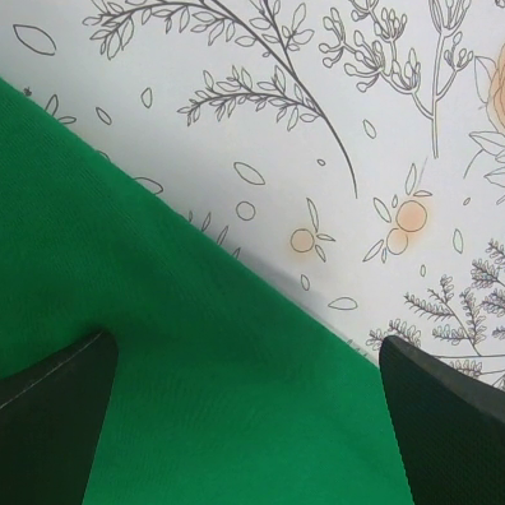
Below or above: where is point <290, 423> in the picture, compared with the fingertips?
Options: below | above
below

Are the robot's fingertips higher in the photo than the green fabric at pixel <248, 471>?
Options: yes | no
yes

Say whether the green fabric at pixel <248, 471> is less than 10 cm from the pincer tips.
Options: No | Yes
Yes

